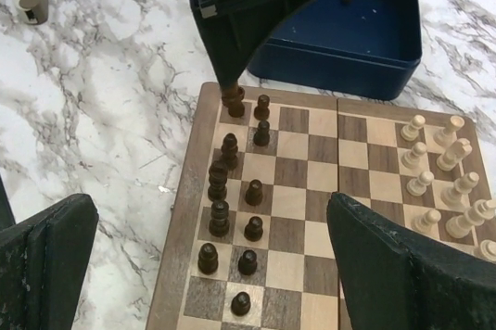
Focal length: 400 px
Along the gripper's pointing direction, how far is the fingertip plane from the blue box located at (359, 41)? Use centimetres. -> 35.1 cm
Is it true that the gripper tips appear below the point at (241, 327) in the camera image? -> No
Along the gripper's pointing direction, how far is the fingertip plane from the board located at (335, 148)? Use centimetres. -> 17.1 cm
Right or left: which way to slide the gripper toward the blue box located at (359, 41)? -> Right
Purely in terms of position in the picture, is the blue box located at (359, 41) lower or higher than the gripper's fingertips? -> Higher
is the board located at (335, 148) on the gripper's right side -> Yes
